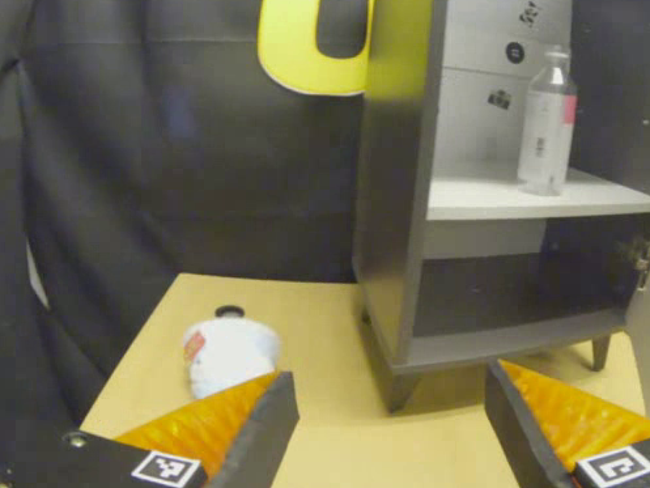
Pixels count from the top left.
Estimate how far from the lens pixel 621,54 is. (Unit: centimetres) roughly 46.8 cm
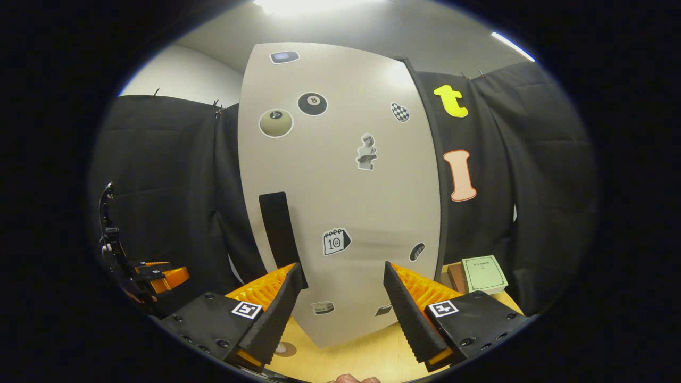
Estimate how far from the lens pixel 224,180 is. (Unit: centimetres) roughly 56.9 cm
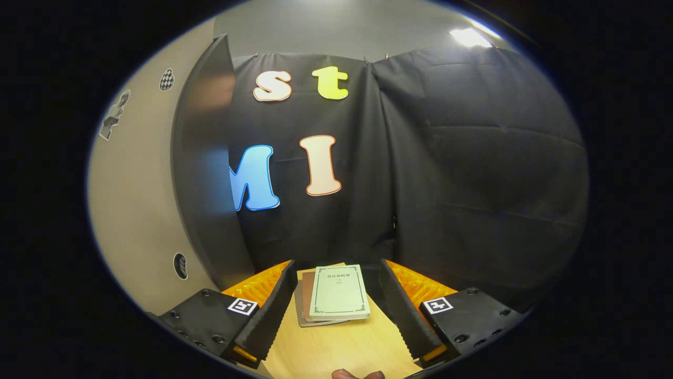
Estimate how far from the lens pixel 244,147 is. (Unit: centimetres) roughly 43.8 cm
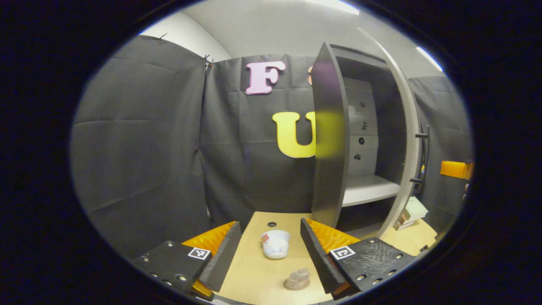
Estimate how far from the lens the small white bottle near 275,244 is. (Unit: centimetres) roughly 48.0 cm
